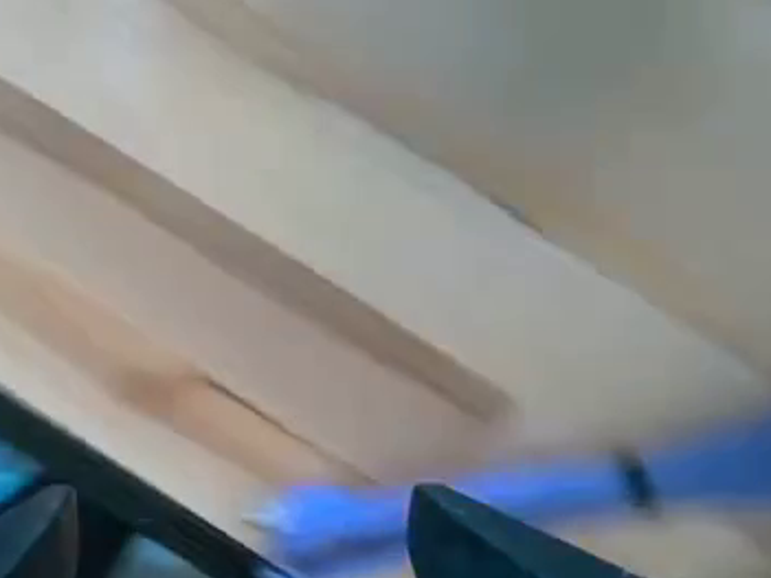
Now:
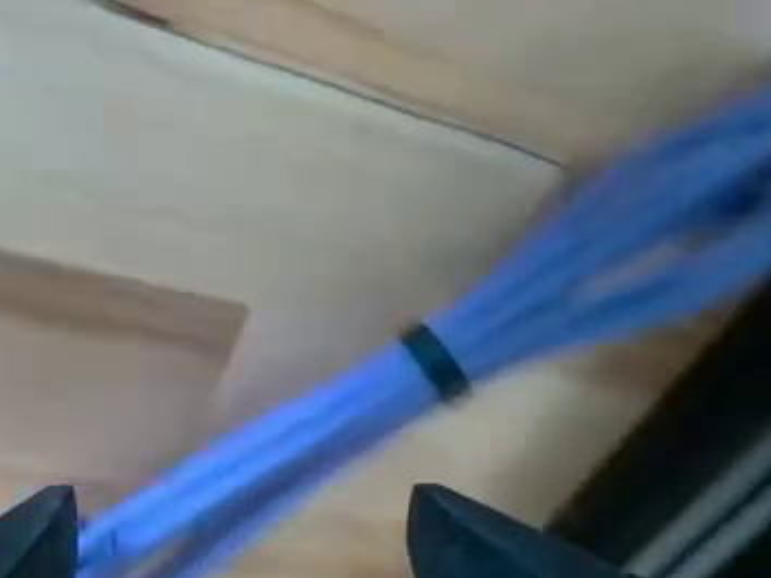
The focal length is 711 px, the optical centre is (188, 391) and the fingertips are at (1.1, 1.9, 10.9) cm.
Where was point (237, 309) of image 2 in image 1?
[508, 401]
